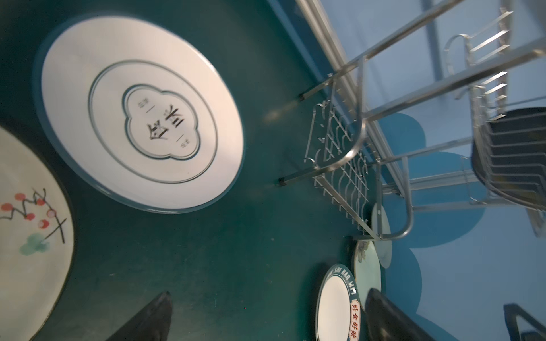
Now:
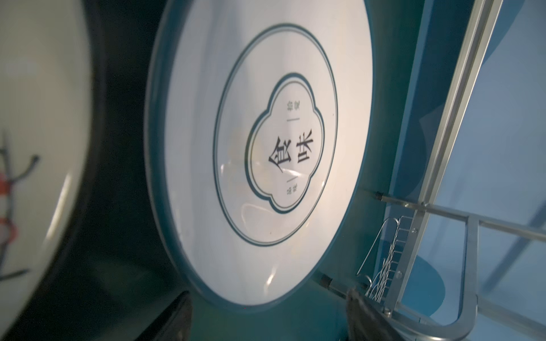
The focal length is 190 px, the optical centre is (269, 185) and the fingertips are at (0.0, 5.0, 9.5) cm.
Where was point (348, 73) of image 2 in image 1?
[171, 54]
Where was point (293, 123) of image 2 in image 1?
[151, 111]
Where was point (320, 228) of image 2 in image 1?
[229, 152]
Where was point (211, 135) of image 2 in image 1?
[103, 148]
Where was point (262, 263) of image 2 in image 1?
[193, 188]
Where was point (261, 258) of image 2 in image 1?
[192, 187]
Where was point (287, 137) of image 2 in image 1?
[154, 120]
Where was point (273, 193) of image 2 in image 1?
[171, 152]
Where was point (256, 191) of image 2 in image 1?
[156, 157]
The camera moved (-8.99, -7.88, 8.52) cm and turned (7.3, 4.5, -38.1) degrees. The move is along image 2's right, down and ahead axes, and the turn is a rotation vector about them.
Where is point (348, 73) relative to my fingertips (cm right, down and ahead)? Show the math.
Match in image 1: (171, 54)
Lens distortion: small, but non-square pixels can throw off triangulation
Depth by eye ≈ 14.8 cm
Right of the camera ≈ 6.2 cm
Down from the camera ≈ -8.2 cm
From the fingertips = (right, down, depth) - fingertips = (6.2, -8.2, 14.8) - (0.0, 5.0, 9.5) = (6.2, -13.2, 5.3) cm
Is that point where the fingertips would close? no
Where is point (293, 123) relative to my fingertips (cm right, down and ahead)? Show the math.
Match in image 1: (151, 111)
Lens distortion: small
Corrected for the turn = (151, 111) rotated by (-7.3, -4.5, 38.1) degrees = (202, 75)
Disparity in x = 202 - 293 = -91 px
Pixels from centre = 202 - 269 = -67 px
Depth = (focal length * move right - pixels from centre * move ahead) / disparity = (190 * (-8.99) - (-67) * 8.52) / (-91) = (-1708.1 - (-570.84)) / (-91) = -1137.26 / (-91) = 12.5 cm
Right of the camera ≈ 1.6 cm
Down from the camera ≈ -3.8 cm
From the fingertips = (right, down, depth) - fingertips = (1.6, -3.8, 12.5) - (0.0, 5.0, 9.5) = (1.6, -8.8, 3.0) cm
Is that point where the fingertips would close? no
